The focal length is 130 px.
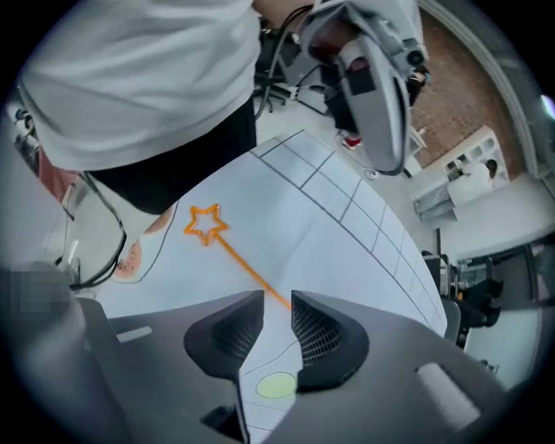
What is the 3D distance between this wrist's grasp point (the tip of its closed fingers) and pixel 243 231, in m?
0.19

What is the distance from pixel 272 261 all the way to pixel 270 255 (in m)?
0.01

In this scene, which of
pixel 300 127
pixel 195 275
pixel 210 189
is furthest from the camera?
pixel 300 127

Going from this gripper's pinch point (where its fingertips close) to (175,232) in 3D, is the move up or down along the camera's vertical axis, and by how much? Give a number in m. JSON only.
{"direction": "up", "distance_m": 0.038}

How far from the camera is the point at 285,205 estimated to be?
32.0 cm

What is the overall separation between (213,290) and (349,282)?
324mm

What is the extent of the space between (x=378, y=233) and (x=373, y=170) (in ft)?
6.00

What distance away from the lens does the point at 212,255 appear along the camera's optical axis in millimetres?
252

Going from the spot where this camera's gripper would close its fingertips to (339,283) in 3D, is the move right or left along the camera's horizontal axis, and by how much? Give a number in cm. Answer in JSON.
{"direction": "right", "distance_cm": 16.3}

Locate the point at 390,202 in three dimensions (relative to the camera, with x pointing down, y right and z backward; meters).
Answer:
(-0.340, 1.642, -1.551)

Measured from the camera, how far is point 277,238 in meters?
0.29

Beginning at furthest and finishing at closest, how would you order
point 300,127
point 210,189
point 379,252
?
point 300,127 > point 379,252 > point 210,189

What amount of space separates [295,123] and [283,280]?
2.02 meters

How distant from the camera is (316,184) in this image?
365 millimetres

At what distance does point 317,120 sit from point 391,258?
7.346 ft

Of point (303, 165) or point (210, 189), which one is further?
point (303, 165)

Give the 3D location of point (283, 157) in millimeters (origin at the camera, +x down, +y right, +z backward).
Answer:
(-202, 16, -361)

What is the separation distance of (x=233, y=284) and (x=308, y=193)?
0.29 m

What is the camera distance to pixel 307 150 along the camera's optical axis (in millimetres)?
396

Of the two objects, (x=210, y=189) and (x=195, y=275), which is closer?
(x=195, y=275)

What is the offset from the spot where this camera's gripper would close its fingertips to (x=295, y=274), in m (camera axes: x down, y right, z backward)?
(0.055, 0.046, -0.174)

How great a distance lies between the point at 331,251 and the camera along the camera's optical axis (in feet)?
1.04

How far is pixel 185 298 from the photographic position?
21.3 cm

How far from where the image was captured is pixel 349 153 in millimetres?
1619

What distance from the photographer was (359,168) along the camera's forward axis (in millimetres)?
1570

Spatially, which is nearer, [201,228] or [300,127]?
[201,228]

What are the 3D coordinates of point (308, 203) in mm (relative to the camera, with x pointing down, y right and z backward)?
(-59, 81, -339)
